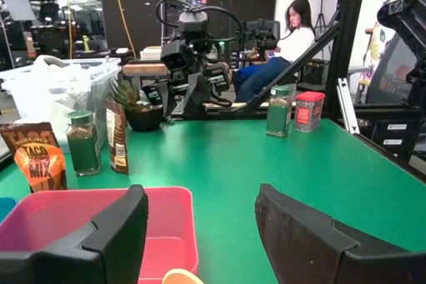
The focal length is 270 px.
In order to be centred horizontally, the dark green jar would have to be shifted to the right.
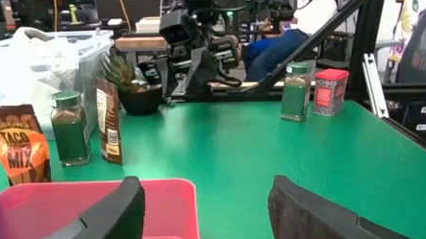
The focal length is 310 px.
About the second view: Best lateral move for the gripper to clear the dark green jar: right.
